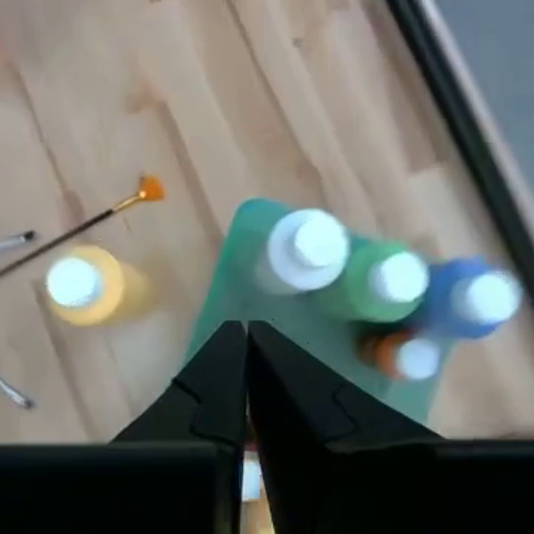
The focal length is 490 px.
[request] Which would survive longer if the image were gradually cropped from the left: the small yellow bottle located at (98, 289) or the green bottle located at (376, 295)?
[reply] the green bottle
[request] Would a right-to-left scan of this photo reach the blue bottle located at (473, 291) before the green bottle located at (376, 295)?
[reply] yes
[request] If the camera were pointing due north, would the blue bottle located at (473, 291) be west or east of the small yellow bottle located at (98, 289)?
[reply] east
